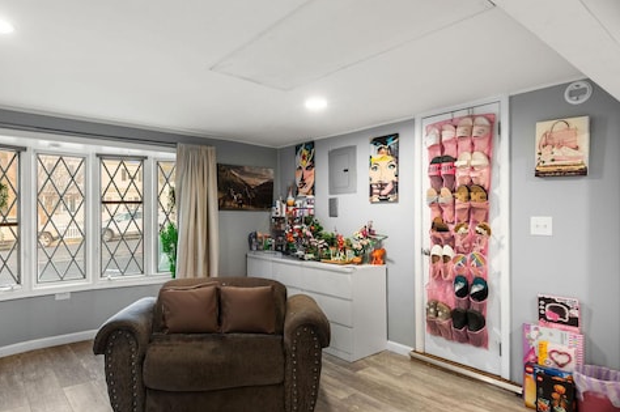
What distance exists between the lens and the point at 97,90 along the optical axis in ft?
9.24

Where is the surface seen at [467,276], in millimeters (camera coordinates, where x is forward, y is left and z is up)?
(3273, -1320, -600)

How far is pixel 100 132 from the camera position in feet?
12.2

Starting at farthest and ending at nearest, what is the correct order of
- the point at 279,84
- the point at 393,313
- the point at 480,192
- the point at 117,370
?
the point at 393,313, the point at 480,192, the point at 279,84, the point at 117,370

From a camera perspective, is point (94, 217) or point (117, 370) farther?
point (94, 217)

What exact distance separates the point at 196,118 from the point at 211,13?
80.7 inches

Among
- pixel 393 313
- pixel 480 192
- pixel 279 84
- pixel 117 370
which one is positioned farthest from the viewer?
pixel 393 313

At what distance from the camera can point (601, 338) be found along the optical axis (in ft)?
8.70

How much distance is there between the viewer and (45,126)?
341cm

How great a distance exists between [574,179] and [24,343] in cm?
486

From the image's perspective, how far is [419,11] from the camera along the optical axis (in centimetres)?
175

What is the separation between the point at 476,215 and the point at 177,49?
2588mm

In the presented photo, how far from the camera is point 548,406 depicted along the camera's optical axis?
2609 mm

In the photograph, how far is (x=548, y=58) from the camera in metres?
2.39

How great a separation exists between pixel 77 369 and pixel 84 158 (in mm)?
2158

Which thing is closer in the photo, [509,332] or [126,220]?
[509,332]

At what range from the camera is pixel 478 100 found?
3216 mm

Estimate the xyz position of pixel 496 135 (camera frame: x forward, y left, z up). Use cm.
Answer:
(314, -148, 56)

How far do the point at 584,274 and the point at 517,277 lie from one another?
1.38 ft

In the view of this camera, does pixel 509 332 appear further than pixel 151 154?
No

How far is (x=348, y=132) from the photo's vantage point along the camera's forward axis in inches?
168

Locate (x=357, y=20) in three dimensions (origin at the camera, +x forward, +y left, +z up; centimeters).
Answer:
(182, -22, 88)

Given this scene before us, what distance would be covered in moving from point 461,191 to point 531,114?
75 cm
